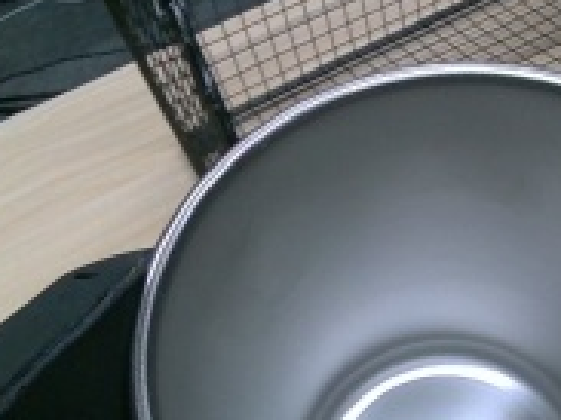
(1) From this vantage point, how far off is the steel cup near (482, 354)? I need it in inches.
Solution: 5
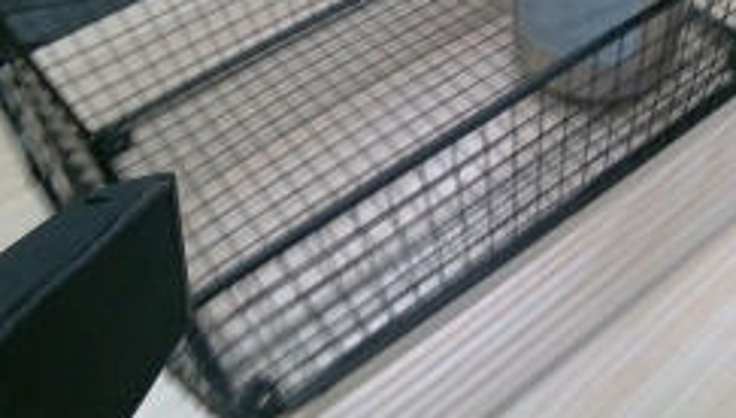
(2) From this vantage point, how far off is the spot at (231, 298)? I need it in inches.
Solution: 12
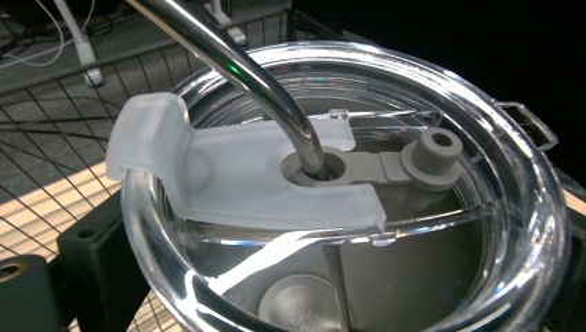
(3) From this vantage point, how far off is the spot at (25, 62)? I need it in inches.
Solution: 55
